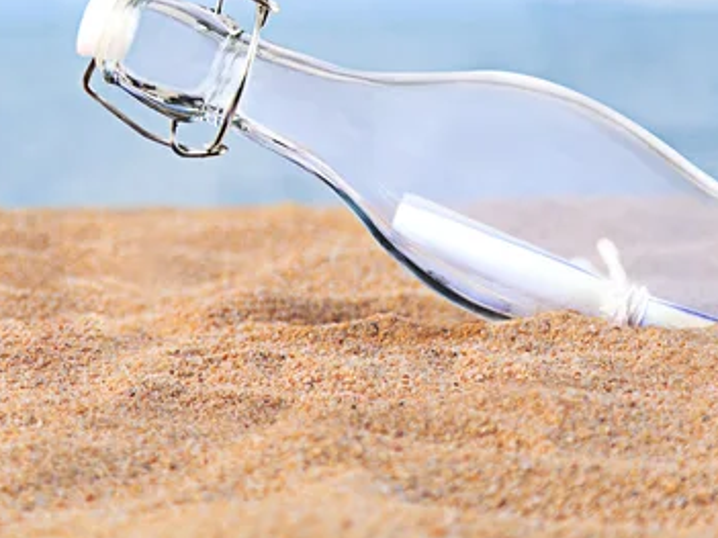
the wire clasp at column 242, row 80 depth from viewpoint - 59.5 centimeters
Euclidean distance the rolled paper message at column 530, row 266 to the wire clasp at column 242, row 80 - 9.1 centimeters
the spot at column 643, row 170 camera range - 61.0 centimeters
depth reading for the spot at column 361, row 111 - 61.3 centimeters
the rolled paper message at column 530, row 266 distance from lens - 60.9 centimeters
